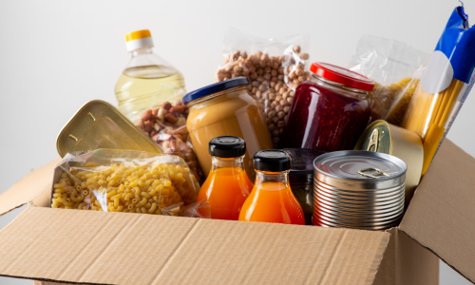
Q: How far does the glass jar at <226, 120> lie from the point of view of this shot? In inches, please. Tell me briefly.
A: Along the camera's viewing axis, the glass jar at <226, 120> is 26.5 inches out.
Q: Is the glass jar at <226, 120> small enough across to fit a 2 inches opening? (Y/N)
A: N
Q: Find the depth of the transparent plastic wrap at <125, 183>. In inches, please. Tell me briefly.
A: The estimated depth of the transparent plastic wrap at <125, 183> from the camera is 23.7 inches.
